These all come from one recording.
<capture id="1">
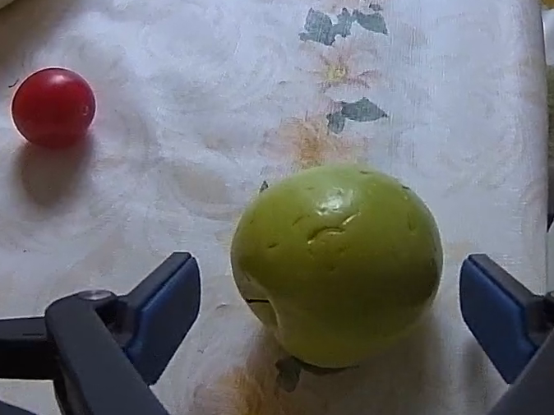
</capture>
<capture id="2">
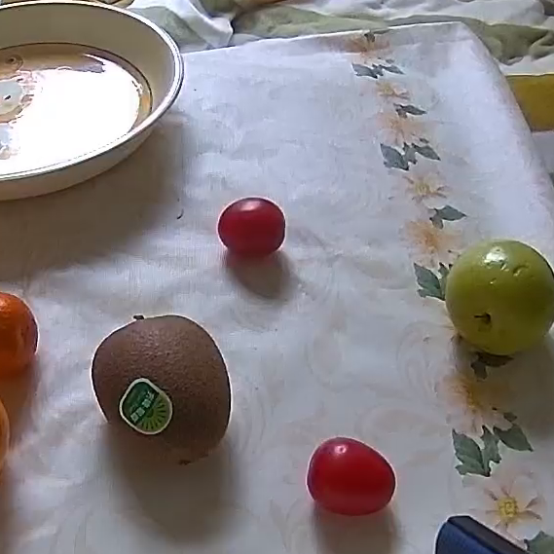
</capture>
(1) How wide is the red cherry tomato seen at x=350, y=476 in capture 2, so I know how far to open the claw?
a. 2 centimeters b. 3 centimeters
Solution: b
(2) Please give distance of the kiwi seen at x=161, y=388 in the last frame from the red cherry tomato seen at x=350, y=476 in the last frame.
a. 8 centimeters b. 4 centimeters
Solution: a
